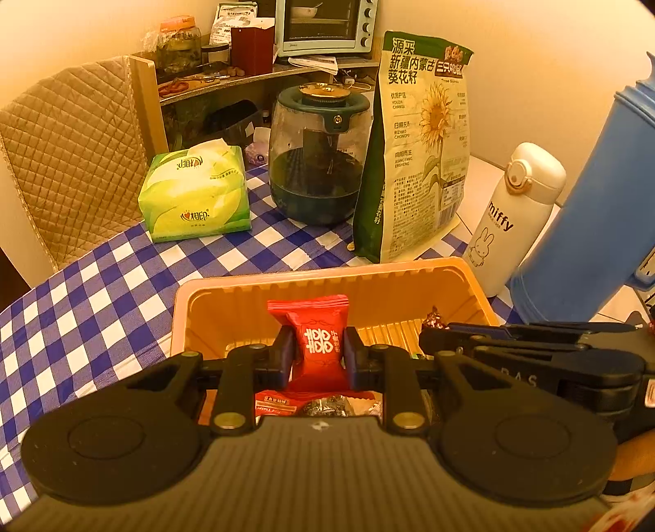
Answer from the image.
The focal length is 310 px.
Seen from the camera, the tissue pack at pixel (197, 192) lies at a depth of 320 millimeters.
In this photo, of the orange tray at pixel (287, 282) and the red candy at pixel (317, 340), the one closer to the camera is the red candy.
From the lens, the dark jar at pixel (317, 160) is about 312 millimeters away.
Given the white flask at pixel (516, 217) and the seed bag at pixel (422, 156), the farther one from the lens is the seed bag.
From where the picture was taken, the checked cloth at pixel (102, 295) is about 292 millimeters away.
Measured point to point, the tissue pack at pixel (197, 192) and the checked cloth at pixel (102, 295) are 168 millimeters apart.
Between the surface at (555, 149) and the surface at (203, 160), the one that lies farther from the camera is the surface at (555, 149).
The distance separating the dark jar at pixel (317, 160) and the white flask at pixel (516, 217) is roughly 212 millimeters.
